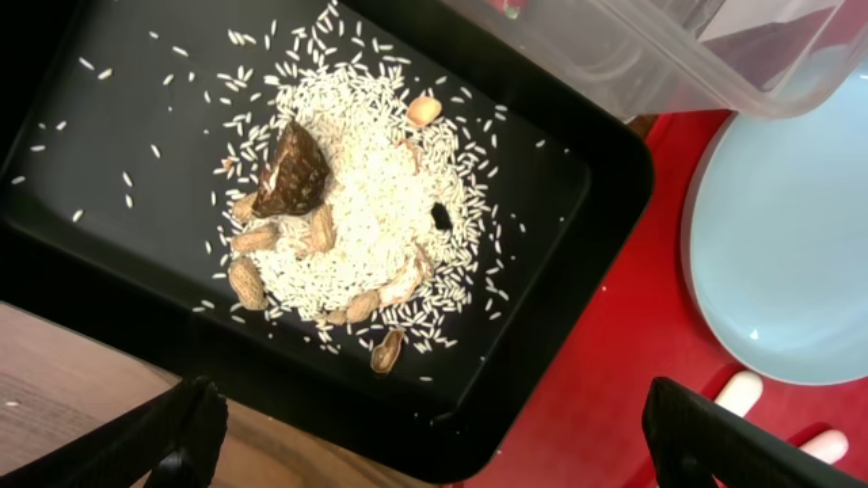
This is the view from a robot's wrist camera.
approach-axis distance from the fingertips to the black tray at [113, 271]: 112 millimetres
jaw tips to the pale blue plate at [776, 216] forward along the gripper's axis: 158 millimetres
gripper lateral delta to the pale blue plate at [776, 216]: 193 millimetres right
